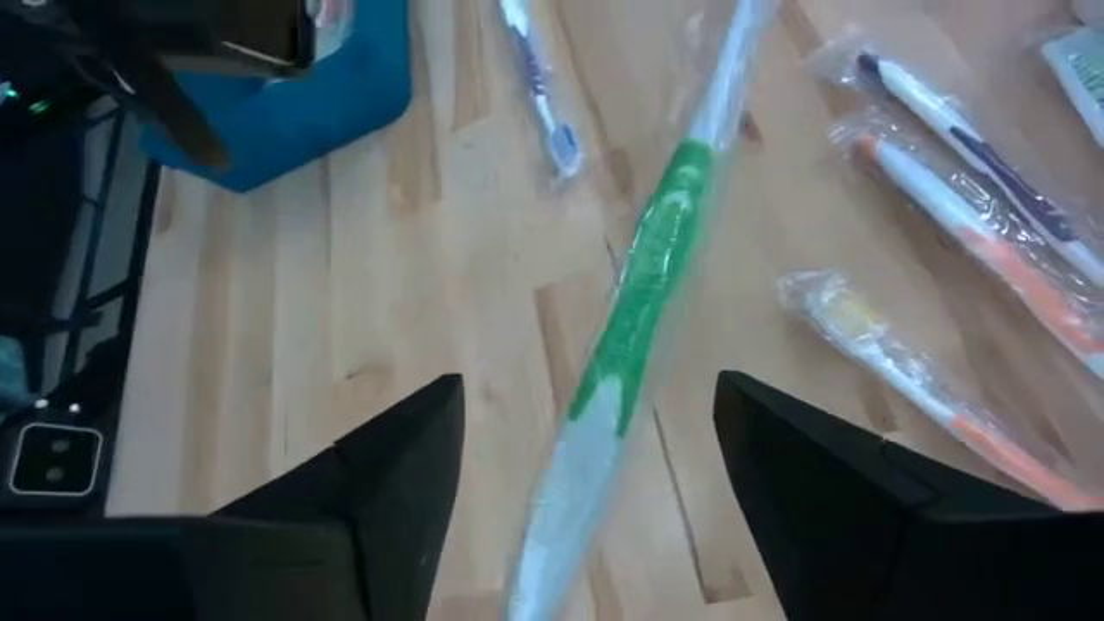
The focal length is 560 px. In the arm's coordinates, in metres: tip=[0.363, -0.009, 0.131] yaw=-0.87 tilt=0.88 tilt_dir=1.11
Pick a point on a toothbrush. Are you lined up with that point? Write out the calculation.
Toothbrush: at (561, 138)
Going straight down, the gripper lands at: (727, 483)
Offset right in the image: about -0.064 m
Offset up in the image: about 0.183 m
Image right, in the arm's axes = (cos(yaw), sin(yaw)) = (cos(-0.87), sin(-0.87)) = (0.645, -0.764)
Image up, in the arm's axes = (-sin(yaw), cos(yaw)) = (0.764, 0.645)
Move = offset right * image right + offset up * image up = -0.064 * (0.645, -0.764) + 0.183 * (0.764, 0.645) = (0.099, 0.167) m
Goal = tip + move = (0.363, -0.009) + (0.099, 0.167) = (0.462, 0.158) m
Distance to move = sqrt(0.099^2 + 0.167^2) = 0.194 m
Lined up (within 0.02 m)? 0.194 >= 0.02, so no
